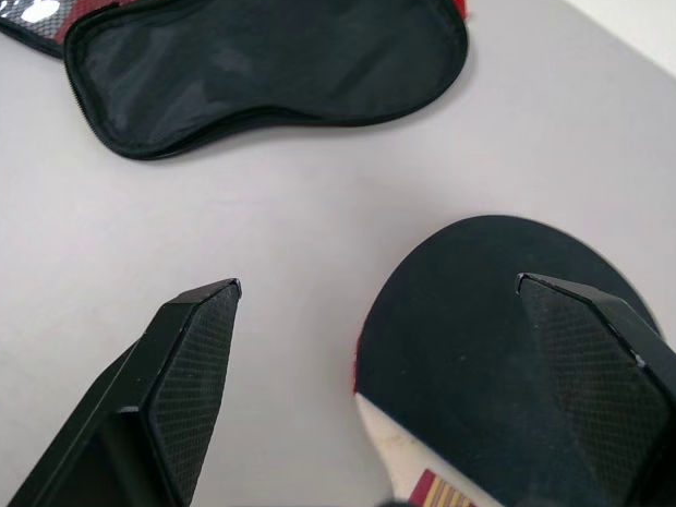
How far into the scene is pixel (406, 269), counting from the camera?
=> 21.1 centimetres
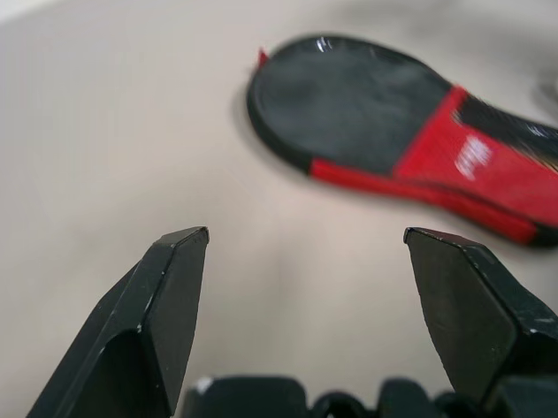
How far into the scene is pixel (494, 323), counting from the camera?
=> 6.4 centimetres
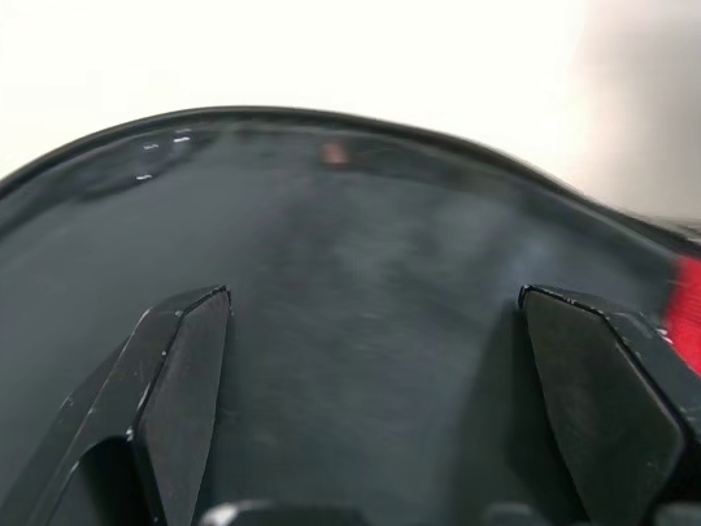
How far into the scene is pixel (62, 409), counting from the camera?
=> 6.1 centimetres
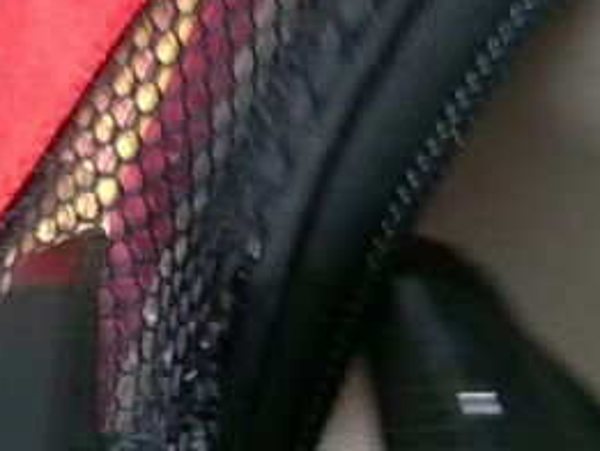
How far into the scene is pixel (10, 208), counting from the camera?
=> 12.8 centimetres
